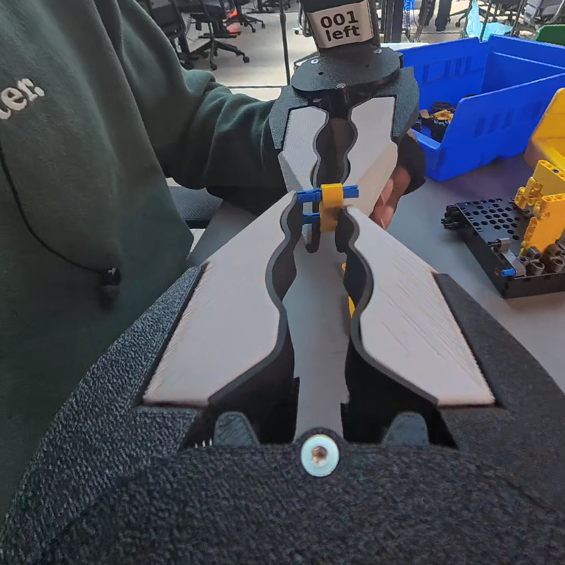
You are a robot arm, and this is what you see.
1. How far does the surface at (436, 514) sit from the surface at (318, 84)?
22cm.
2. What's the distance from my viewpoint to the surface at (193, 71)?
38cm.
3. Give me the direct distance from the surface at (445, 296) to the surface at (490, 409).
3cm.
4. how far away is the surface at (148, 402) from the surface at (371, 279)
6cm.
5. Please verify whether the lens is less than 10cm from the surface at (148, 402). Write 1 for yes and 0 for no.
1
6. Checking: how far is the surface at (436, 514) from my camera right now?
5cm.
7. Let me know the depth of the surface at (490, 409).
6cm.
